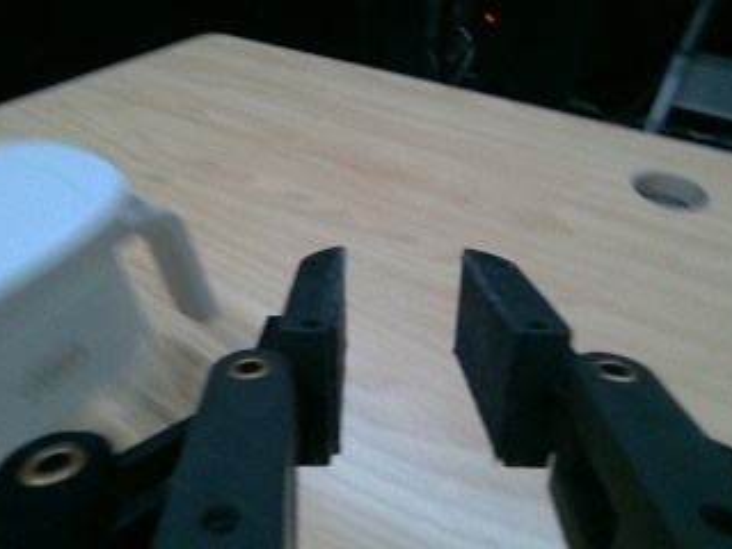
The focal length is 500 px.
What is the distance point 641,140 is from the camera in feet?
1.287

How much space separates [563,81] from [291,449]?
92.77 inches

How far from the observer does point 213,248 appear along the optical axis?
0.974ft

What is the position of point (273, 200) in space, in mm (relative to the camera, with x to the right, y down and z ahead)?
(-62, -50, 334)

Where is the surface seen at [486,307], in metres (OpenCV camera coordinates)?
(0.021, 0.006, 0.087)

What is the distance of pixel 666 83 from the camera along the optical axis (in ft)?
6.597

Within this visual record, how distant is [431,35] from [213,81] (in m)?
1.944

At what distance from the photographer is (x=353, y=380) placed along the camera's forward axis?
22.6 centimetres

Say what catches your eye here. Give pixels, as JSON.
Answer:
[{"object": "white handle", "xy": [174, 257]}]

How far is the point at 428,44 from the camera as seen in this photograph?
2.195 m

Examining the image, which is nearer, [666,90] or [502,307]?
[502,307]

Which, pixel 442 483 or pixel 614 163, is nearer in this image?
pixel 442 483

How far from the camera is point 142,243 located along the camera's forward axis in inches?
11.85

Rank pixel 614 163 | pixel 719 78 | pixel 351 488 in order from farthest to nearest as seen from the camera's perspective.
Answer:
pixel 719 78 → pixel 614 163 → pixel 351 488

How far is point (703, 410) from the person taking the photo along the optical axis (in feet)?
0.703

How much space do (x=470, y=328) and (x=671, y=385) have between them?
7.00 inches

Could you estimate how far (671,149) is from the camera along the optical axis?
0.381 meters

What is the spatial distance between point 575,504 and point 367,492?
5.29 inches
